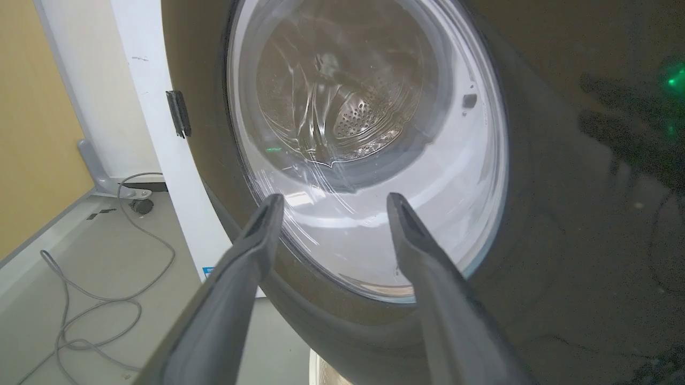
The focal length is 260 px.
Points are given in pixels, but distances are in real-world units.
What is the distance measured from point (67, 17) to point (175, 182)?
740 millimetres

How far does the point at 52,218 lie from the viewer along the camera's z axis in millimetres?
742

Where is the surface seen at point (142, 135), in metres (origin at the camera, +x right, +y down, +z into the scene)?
(-0.694, -0.178, 0.905)

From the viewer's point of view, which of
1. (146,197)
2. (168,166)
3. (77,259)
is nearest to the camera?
(168,166)

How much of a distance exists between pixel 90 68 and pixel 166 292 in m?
0.728

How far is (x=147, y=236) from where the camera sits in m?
0.823

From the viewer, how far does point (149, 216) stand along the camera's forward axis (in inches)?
35.67

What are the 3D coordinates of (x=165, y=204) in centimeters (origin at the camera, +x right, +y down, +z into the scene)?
(-64.5, 6.9, 96.3)

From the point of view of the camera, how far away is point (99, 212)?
3.028ft

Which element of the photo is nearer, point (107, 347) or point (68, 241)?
point (107, 347)

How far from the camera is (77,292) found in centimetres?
64.2

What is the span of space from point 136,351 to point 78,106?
80.0 centimetres

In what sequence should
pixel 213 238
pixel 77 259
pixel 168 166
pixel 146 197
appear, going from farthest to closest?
1. pixel 146 197
2. pixel 77 259
3. pixel 213 238
4. pixel 168 166

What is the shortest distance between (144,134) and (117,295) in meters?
0.544

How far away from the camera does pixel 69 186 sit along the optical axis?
2.623 ft

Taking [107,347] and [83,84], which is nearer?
[107,347]

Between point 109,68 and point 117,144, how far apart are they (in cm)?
26.5

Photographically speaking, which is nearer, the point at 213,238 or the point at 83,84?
the point at 213,238

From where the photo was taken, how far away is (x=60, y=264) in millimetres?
714

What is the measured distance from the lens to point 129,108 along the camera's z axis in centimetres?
85.3

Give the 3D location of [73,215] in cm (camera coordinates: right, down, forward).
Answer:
(-89.8, 9.9, 84.7)

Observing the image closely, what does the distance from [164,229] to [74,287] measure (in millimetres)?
262

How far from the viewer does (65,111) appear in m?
0.764
